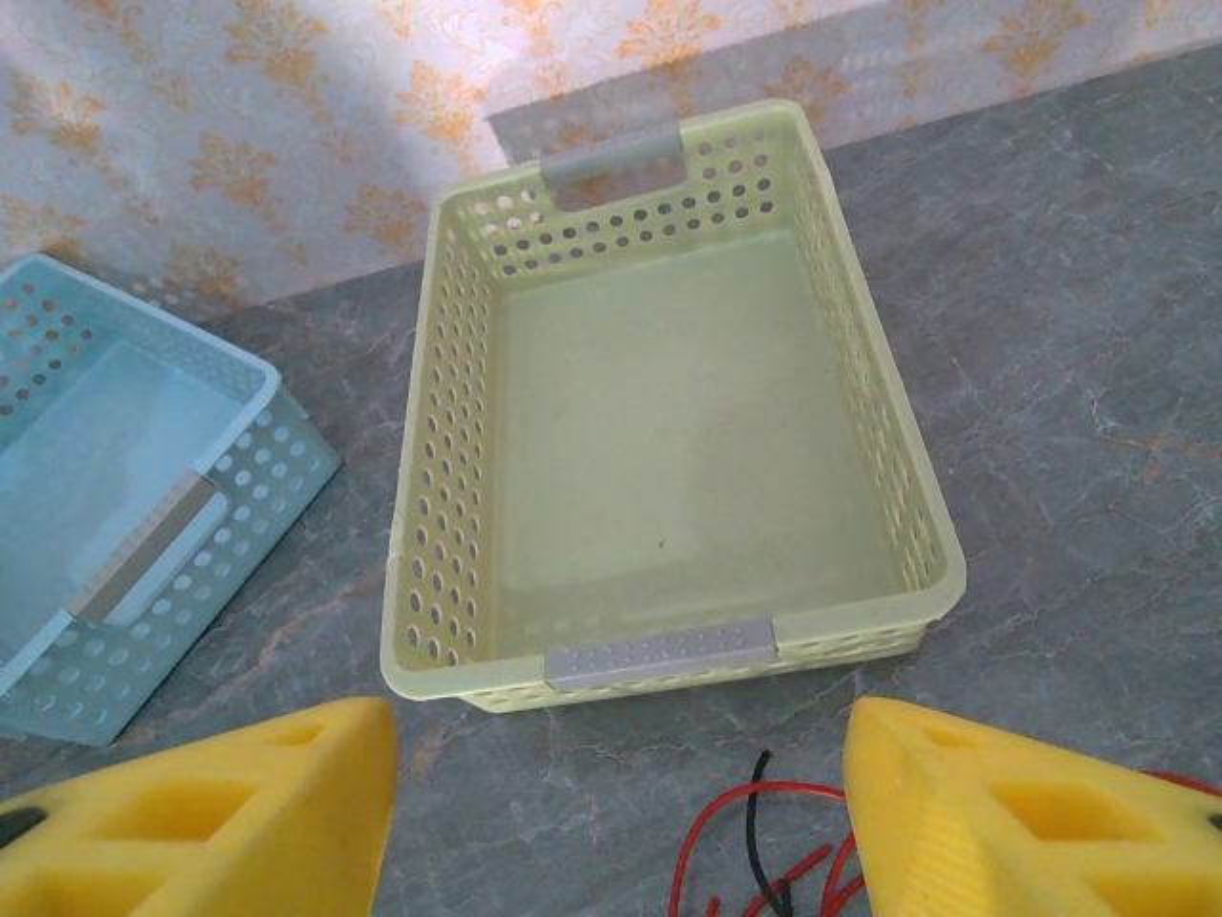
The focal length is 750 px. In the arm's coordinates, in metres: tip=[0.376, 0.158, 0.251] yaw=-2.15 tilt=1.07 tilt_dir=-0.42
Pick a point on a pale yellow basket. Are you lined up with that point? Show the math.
Pale yellow basket: at (669, 486)
Where the gripper would land, going straight down: (791, 878)
Error right in the picture ≈ -0.038 m
Error up in the picture ≈ 0.175 m
Picture right, in the arm's axes = (cos(yaw), sin(yaw)) = (cos(-2.15), sin(-2.15)) = (-0.547, -0.837)
Picture up, in the arm's axes = (-sin(yaw), cos(yaw)) = (0.837, -0.547)
Move = error right × picture right + error up × picture up = -0.038 × (-0.547, -0.837) + 0.175 × (0.837, -0.547) = (0.167, -0.064) m
Target = tip + move = (0.376, 0.158) + (0.167, -0.064) = (0.543, 0.094) m
Distance to move = √(0.167² + (-0.064)²) = 0.179 m
Lined up (within 0.02 m)? 0.179 ≥ 0.02, so no
